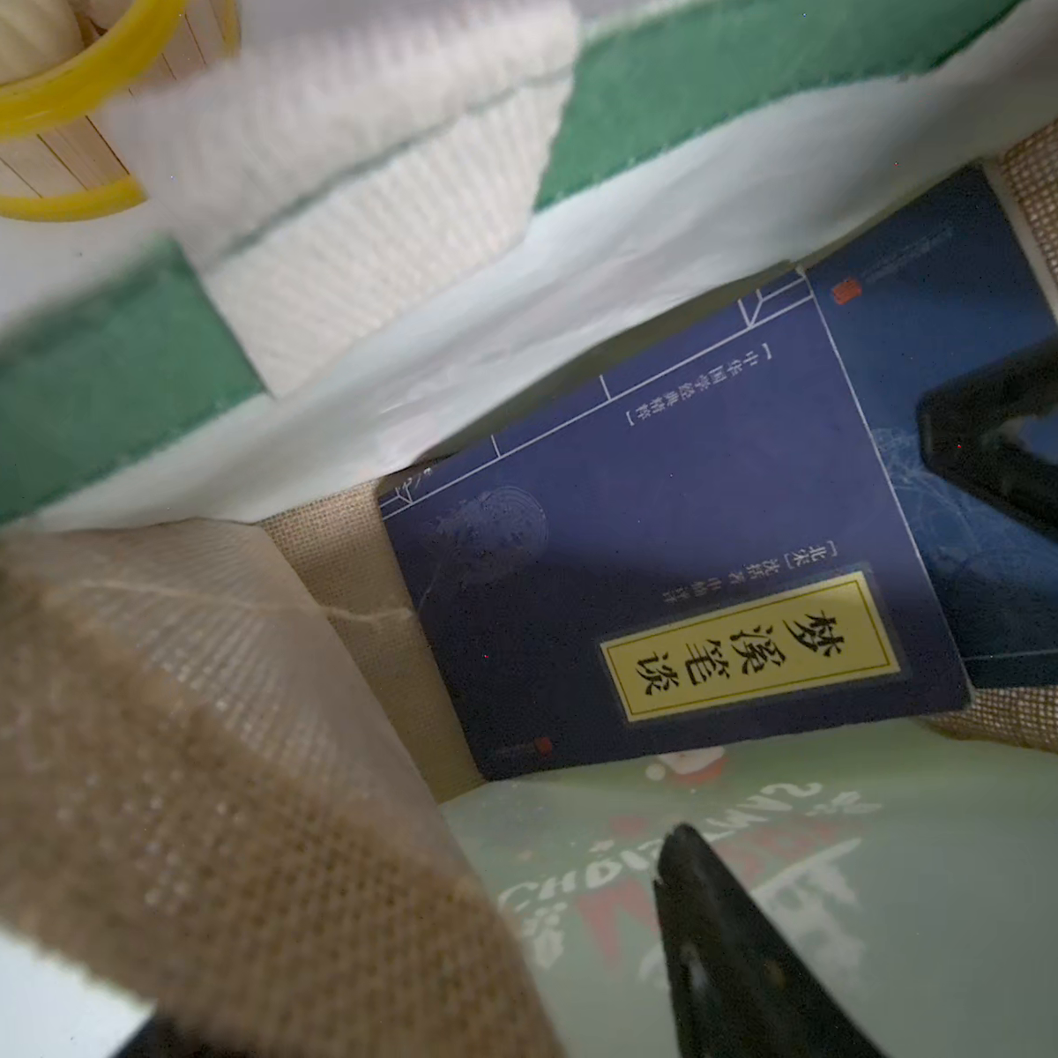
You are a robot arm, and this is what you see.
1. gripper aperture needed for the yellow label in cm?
Around 3.2 cm
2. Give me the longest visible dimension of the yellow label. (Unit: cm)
Around 8.9 cm
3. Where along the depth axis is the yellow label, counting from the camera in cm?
Around 19.4 cm
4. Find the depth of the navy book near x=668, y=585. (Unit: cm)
Around 20.7 cm
